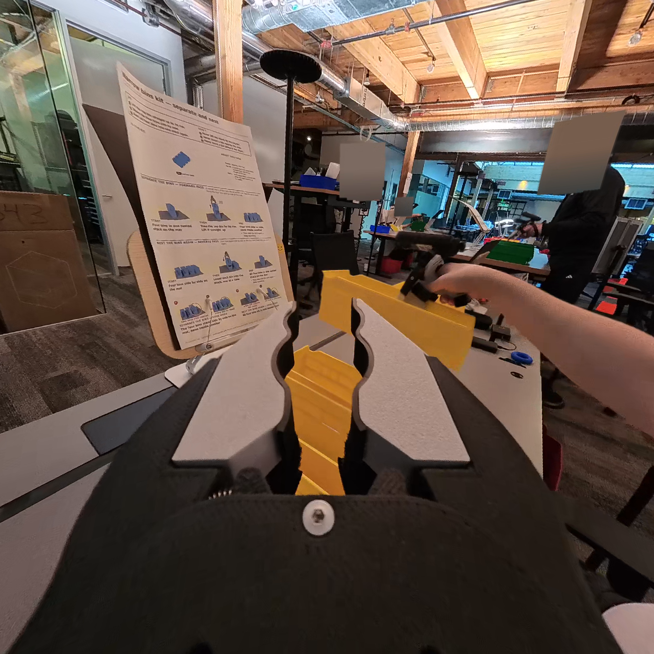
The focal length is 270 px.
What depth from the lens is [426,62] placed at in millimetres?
4676

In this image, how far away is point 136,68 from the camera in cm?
310.5

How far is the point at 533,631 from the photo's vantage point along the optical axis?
0.126 ft

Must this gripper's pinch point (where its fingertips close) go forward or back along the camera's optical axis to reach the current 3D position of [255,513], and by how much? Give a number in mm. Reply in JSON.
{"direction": "back", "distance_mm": 102}

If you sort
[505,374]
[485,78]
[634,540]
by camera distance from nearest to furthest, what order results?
[634,540] → [505,374] → [485,78]

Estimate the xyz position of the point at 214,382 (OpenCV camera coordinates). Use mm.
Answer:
(-35, 17, 85)

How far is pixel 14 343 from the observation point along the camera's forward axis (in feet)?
6.227

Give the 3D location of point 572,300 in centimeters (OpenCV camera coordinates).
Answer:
(166.8, -18.2, 186.7)

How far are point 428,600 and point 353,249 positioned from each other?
5.326 ft

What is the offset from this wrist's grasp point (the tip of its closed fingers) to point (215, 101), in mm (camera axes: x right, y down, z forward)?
(-1599, -3232, 3794)

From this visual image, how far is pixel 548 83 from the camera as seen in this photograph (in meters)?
4.573

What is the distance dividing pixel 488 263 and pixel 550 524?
2186mm

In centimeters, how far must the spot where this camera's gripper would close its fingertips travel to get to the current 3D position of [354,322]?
3.3

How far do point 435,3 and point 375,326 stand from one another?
4.368 metres

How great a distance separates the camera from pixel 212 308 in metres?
0.533

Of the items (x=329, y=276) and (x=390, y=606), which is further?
(x=329, y=276)

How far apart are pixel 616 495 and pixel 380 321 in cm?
202.2

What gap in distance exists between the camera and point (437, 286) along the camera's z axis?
503mm

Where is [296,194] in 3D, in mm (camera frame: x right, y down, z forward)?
(-307, -1323, 2736)

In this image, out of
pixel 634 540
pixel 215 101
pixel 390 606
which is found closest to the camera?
pixel 390 606

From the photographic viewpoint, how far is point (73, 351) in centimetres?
188.5

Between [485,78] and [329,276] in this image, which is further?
[485,78]

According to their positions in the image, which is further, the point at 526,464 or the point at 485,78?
the point at 485,78

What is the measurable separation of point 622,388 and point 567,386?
241.0cm

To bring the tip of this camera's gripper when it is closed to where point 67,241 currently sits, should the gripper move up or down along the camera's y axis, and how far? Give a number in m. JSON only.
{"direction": "up", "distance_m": 0.636}

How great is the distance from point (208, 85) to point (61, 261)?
11.255 feet

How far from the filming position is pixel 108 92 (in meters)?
2.974
